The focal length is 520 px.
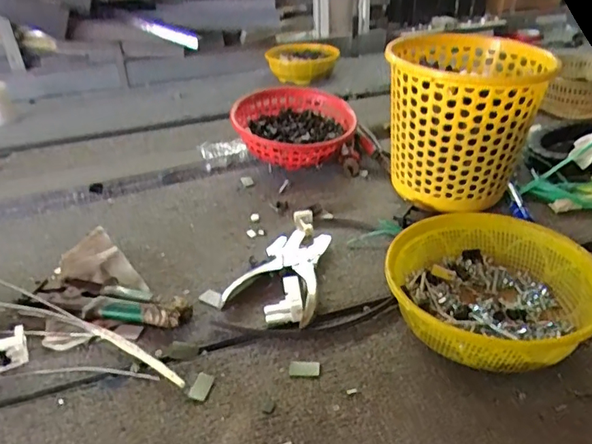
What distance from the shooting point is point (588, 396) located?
0.444 m

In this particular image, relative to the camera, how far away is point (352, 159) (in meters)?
0.861

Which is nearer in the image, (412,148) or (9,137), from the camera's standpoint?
(412,148)

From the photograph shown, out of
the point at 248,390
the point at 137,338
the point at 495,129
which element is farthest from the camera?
the point at 495,129

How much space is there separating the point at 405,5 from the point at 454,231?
1.788 meters

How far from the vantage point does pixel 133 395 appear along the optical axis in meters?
0.461

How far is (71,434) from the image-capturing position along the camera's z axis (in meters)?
0.432

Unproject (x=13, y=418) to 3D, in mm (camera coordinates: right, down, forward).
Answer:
(-244, 170, 449)

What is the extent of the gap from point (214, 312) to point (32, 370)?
0.179 m

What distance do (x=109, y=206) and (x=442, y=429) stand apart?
0.565m

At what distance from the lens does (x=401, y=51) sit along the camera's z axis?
2.313 ft

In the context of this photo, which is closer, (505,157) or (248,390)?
(248,390)

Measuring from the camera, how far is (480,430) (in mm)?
421

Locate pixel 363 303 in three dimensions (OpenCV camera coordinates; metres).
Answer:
(0.073, 0.088, 0.563)

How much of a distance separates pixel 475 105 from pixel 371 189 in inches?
8.78

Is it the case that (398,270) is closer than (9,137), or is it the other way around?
(398,270)

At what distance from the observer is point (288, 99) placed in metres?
0.928

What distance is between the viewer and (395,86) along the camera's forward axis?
64.5 centimetres

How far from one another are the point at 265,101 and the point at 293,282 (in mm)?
448

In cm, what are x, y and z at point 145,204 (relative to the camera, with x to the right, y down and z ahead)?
(-22.6, -2.6, 77.8)

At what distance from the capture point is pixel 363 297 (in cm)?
57.1

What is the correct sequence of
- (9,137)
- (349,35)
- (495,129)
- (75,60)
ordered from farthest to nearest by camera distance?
1. (349,35)
2. (75,60)
3. (9,137)
4. (495,129)

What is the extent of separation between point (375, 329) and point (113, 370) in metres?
0.255
